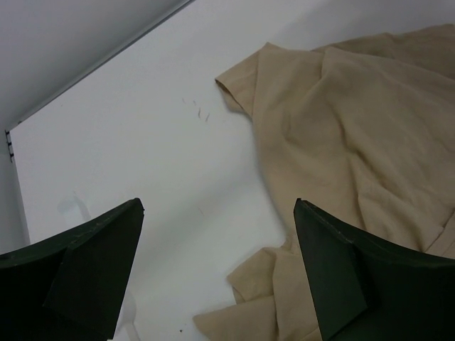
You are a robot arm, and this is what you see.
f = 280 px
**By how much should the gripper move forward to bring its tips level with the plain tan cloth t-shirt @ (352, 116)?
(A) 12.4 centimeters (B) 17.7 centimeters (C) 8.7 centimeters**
B

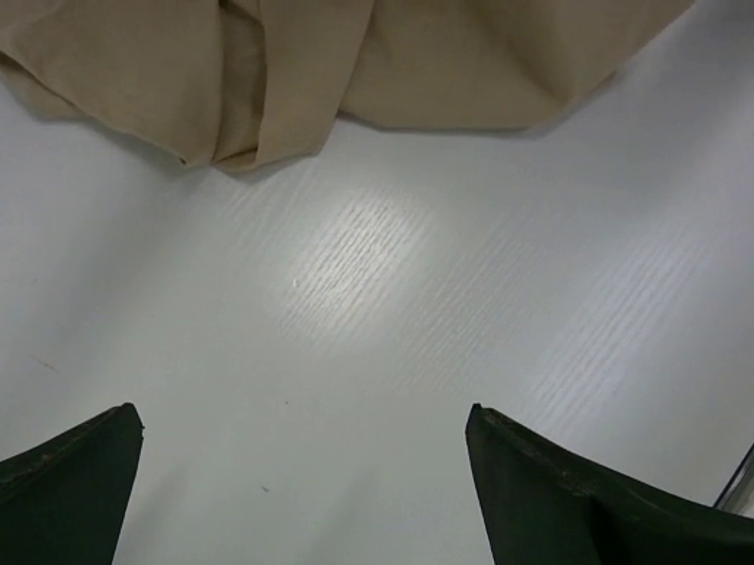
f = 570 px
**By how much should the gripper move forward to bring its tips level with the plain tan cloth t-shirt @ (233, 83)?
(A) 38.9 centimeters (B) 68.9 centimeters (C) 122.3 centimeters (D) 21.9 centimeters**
D

